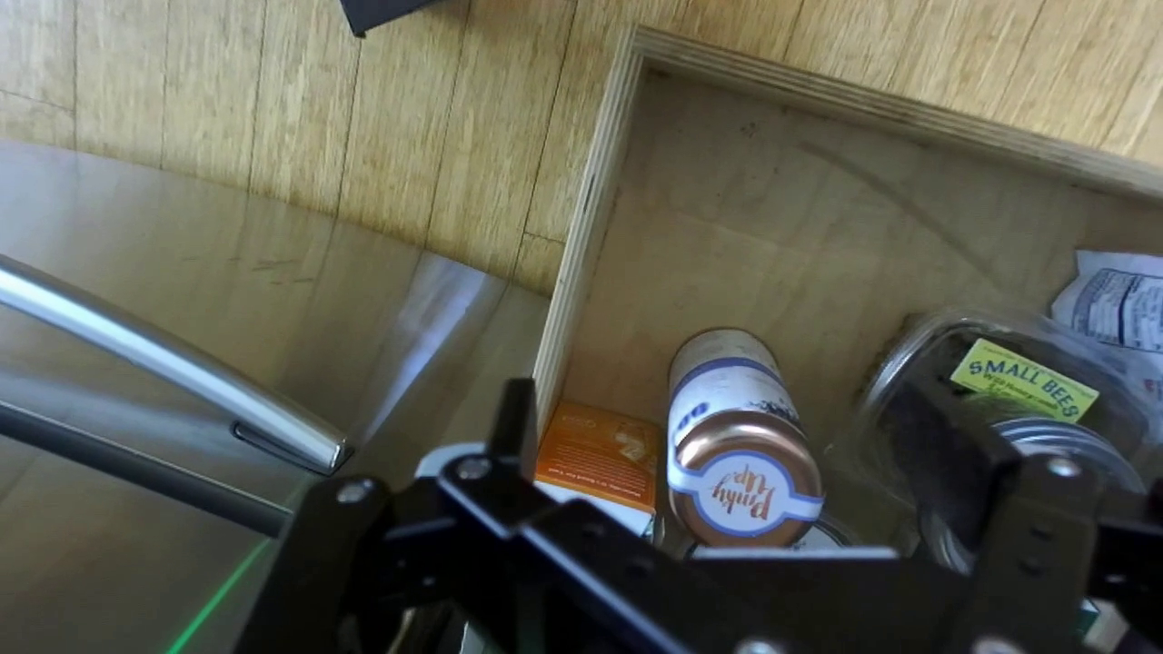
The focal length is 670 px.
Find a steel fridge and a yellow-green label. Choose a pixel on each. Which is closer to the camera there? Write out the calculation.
Steel fridge: at (227, 300), depth: about 64.2 cm
Yellow-green label: at (1026, 380), depth: about 33.1 cm
Comparison: 33.1 < 64.2
Closer: yellow-green label
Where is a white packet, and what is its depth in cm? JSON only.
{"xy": [1122, 300], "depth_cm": 32.8}
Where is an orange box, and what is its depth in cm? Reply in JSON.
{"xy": [600, 454], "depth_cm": 37.7}
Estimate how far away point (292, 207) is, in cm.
95.5
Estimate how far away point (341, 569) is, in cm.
9.0
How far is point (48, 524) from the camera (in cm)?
34.3
